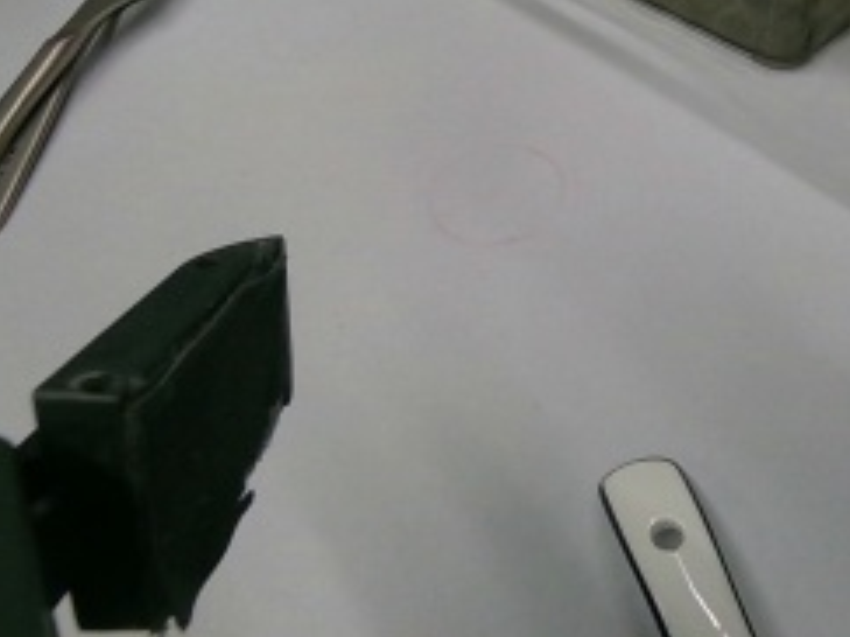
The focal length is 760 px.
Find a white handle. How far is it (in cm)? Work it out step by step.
Pixel: (652, 509)
Edges: (639, 574), (713, 541)
Span in pixels = √((713 − 639)² + (574 − 541)²) = 81 px
Actual span ≈ 1.5 cm
Depth = focal length × actual span ÷ span in pixels = 760 × 1.5 ÷ 81 = 14.1 cm
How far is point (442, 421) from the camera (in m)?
0.172
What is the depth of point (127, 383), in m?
0.062
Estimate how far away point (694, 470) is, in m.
0.157
